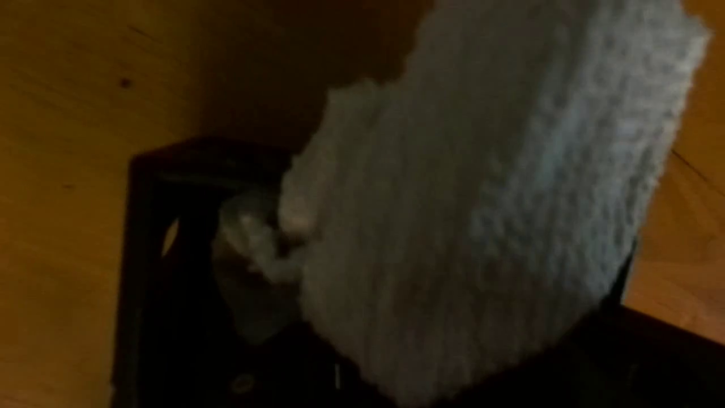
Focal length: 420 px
distance from the spot at (39, 235) to the spot at (81, 91) (cm)? Number only. 7.1
Tell me the distance from the camera to the spot at (39, 235). [cm] Number only. 19.6
Compare the depth of the spot at (86, 28) and the spot at (384, 26). Which is farther? spot at (384, 26)
Can you tell if the spot at (691, 193) is closer to the camera than the spot at (81, 91)? no
distance from camera to the spot at (150, 119) (cm)? Number only. 19.8
